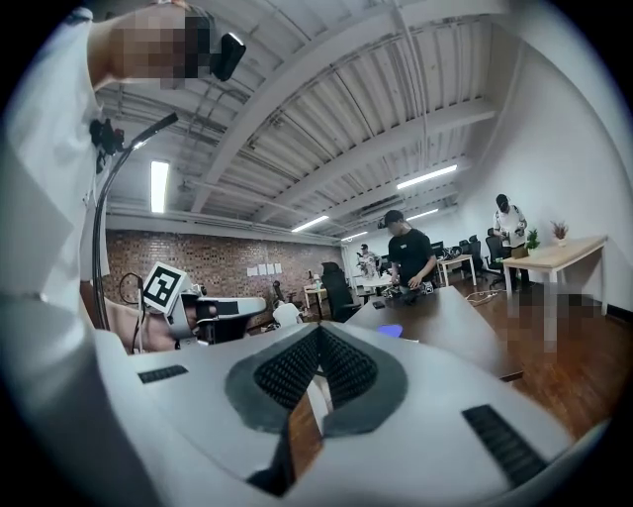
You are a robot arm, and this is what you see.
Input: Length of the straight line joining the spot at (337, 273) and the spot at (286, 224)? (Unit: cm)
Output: About 346.3 cm, straight-line.
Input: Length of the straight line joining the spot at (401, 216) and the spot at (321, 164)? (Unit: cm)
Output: About 186.4 cm, straight-line.
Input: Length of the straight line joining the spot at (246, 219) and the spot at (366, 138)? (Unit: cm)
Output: About 363.0 cm, straight-line.
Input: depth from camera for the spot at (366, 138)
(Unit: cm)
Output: Its depth is about 201.0 cm.
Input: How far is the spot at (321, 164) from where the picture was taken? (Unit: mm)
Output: Approximately 2547 mm.
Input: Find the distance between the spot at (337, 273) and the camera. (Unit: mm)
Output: 2133 mm from the camera.
